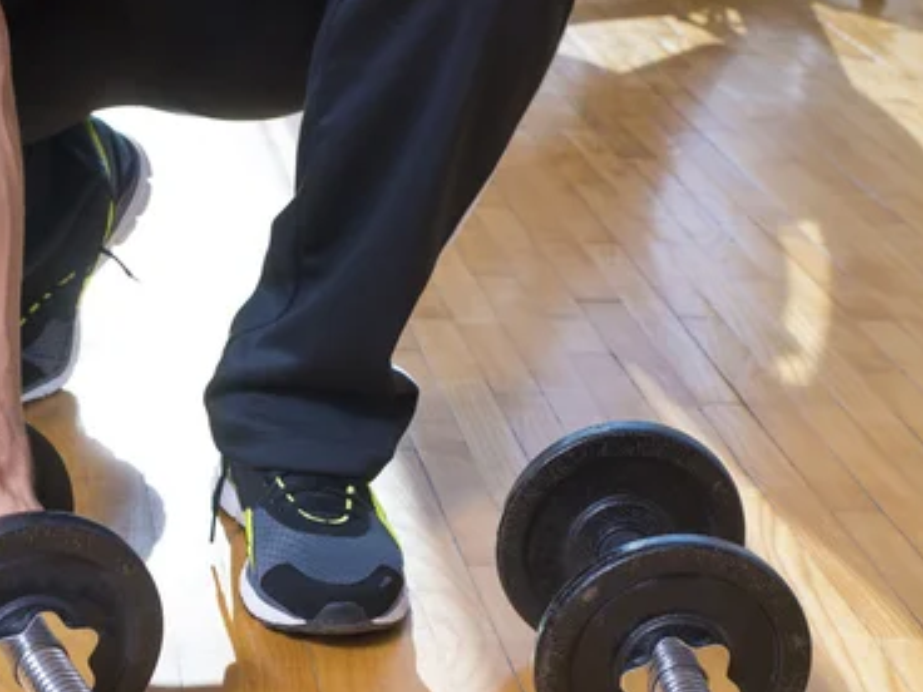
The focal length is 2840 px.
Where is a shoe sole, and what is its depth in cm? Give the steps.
Position in the image: (111, 244)
Endpoints: (41, 399), (146, 151)
Span in pixels = √((146 − 41)² + (399 − 151)²) = 269 px
Physical span ≈ 22.8 cm
Depth = focal length × physical span / span in pixels = 2840 × 22.8 / 269 = 240.7 cm
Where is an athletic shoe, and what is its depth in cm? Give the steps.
Position in the image: (81, 264)
Endpoints: (23, 402), (134, 141)
Span in pixels = √((134 − 23)² + (402 − 141)²) = 284 px
Physical span ≈ 23.5 cm
Depth = focal length × physical span / span in pixels = 2840 × 23.5 / 284 = 235.0 cm
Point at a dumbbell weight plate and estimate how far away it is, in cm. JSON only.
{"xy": [668, 610], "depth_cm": 181.4}
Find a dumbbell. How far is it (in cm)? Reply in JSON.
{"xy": [650, 608], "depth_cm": 181.1}
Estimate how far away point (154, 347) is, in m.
2.469
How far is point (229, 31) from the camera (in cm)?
207.2
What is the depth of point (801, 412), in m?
2.405
